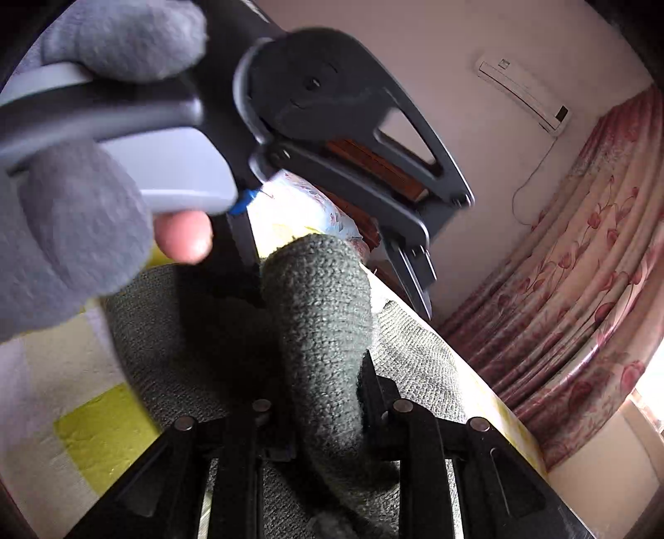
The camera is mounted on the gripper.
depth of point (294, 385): 3.1 inches
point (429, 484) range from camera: 1.7 inches
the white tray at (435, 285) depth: not found
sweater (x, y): (324, 315)
